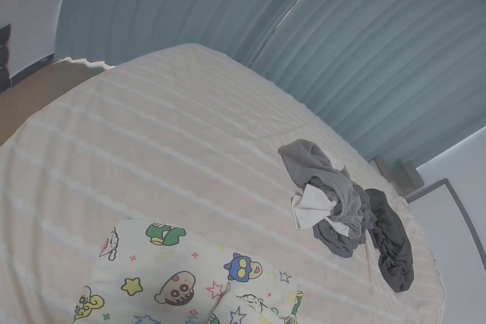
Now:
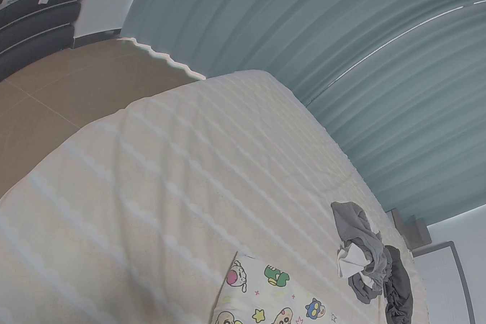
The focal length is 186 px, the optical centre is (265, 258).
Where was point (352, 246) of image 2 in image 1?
[308, 188]
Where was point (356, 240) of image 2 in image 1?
[313, 180]
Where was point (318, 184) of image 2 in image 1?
[256, 131]
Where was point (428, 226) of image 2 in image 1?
[418, 168]
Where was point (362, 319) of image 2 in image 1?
[343, 277]
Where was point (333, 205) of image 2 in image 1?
[281, 149]
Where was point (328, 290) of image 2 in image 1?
[278, 246]
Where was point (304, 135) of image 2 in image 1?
[240, 88]
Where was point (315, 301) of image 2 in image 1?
[239, 257]
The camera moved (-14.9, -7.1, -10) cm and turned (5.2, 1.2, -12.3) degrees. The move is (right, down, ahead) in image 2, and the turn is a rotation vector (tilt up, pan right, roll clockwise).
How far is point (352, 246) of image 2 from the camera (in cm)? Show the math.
Same point in image 1: (308, 188)
Lens distortion: too large to triangulate
Estimated depth ≈ 55.3 cm
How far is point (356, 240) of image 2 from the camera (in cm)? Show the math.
Same point in image 1: (313, 180)
Lens distortion: too large to triangulate
Estimated depth ≈ 57.1 cm
